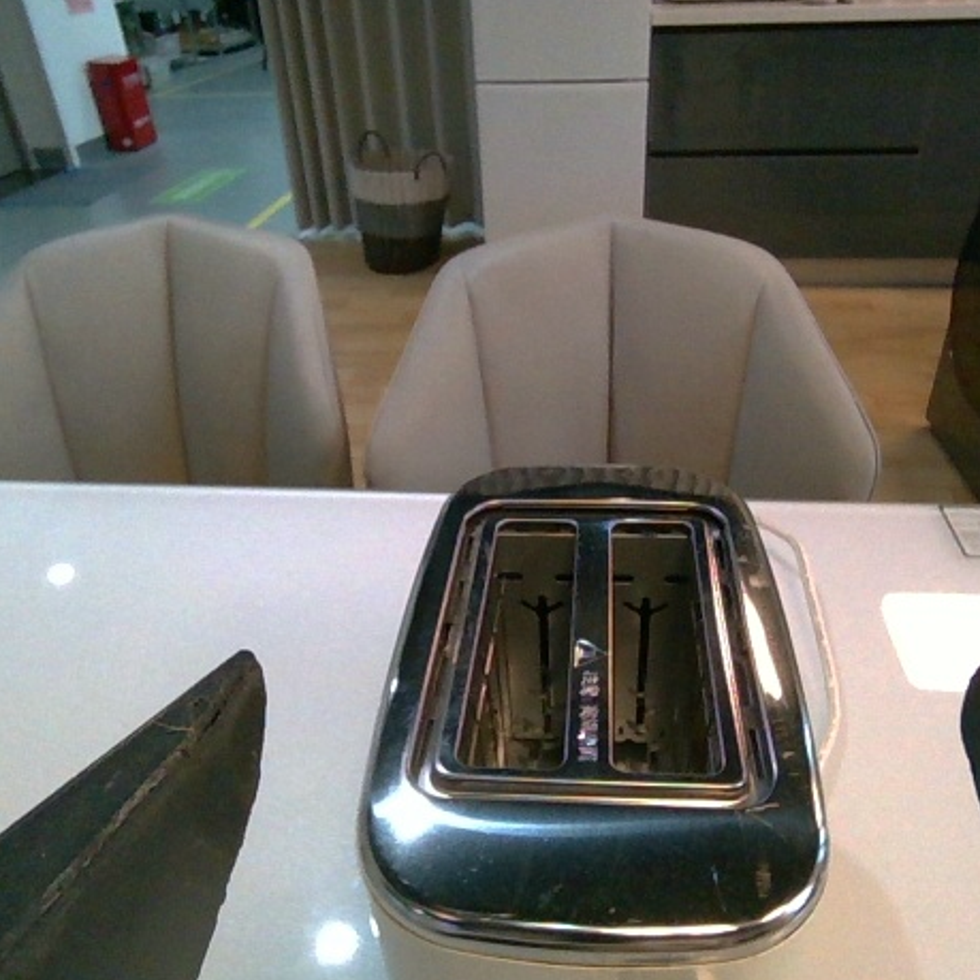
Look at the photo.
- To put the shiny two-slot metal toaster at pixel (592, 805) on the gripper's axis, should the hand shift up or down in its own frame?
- Go down.
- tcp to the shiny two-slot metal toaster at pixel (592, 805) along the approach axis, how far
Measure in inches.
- Roughly 4.2in ahead of the tips.
